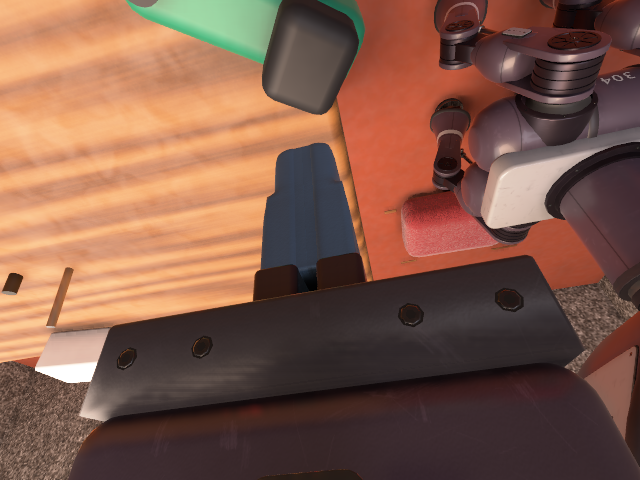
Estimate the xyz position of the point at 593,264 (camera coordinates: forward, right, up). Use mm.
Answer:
(2057, 1732, -155)

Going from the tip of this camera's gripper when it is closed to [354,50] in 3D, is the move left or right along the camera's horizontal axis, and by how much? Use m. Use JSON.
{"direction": "right", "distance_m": 0.020}

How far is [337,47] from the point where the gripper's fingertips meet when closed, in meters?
0.09

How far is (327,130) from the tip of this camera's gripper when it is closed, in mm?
195

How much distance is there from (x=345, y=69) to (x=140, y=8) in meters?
0.12

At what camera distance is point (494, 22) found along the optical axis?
0.94 metres

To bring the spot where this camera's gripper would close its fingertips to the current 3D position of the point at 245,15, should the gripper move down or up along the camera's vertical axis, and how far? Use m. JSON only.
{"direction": "up", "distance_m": 0.105}

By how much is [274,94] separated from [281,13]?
0.04 metres

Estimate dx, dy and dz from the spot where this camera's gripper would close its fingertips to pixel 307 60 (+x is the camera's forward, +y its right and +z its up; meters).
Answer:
(0.042, -0.004, 0.072)

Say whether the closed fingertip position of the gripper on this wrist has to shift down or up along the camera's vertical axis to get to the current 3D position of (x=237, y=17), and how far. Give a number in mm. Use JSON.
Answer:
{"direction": "up", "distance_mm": 104}

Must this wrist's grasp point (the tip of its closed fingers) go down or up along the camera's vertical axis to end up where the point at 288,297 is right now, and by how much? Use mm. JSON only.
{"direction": "down", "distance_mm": 35}

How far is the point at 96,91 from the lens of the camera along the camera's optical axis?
266 mm

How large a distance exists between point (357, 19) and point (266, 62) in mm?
64

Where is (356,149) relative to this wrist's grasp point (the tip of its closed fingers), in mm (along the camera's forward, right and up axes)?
(1135, 144, 330)

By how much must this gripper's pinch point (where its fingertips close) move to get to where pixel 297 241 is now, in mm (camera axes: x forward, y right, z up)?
(-41, -4, -23)

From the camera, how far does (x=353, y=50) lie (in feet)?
0.56

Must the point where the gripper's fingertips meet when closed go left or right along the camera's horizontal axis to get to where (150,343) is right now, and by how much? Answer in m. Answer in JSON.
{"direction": "left", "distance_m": 0.035}

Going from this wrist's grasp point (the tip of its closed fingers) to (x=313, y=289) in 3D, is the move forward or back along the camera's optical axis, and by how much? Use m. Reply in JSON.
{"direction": "back", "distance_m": 0.038}

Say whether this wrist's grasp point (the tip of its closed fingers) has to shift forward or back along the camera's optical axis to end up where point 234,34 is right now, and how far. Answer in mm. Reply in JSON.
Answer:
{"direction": "forward", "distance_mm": 61}

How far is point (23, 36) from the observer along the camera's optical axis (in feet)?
0.76
